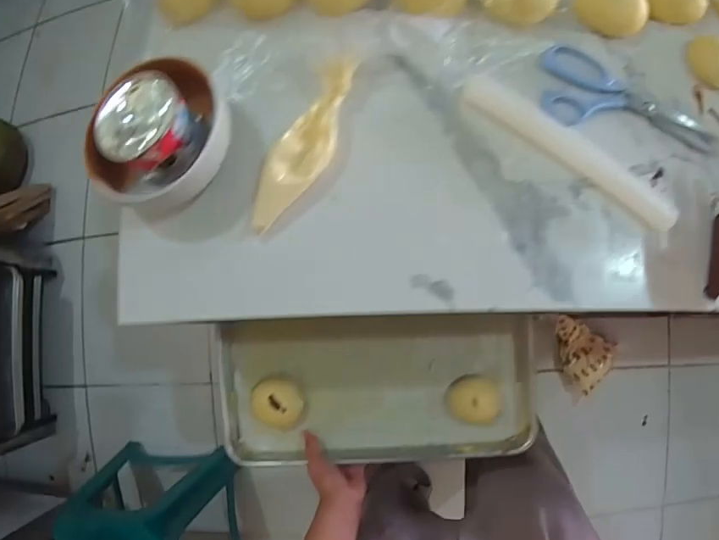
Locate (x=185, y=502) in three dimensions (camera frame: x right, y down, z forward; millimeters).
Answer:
(-375, 446, 948)

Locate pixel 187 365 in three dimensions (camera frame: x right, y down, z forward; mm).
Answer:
(-445, 223, 1266)

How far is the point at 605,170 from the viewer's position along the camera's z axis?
1.446 feet

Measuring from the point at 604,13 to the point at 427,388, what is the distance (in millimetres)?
481

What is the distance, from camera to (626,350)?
3.878 ft

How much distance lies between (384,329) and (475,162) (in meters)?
0.26

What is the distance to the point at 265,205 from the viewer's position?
0.44 m

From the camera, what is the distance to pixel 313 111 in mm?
443

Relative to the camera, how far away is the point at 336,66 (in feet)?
1.42

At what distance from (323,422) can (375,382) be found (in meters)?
0.09

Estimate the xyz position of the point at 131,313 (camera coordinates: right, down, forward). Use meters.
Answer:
(-0.217, 0.032, 0.459)

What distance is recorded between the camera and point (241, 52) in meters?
0.48

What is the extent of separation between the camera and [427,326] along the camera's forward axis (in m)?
0.65

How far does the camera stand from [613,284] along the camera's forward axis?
43.5 centimetres

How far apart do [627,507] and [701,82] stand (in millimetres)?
1186

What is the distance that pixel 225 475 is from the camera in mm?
1063
